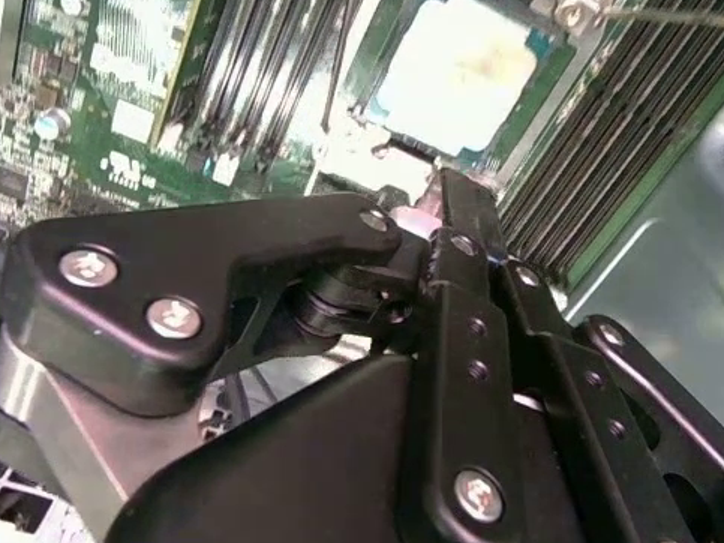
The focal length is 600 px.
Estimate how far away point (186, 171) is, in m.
0.23
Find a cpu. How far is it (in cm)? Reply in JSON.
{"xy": [456, 71], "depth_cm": 19.9}
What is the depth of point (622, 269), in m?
0.24
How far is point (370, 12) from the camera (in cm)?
19.5
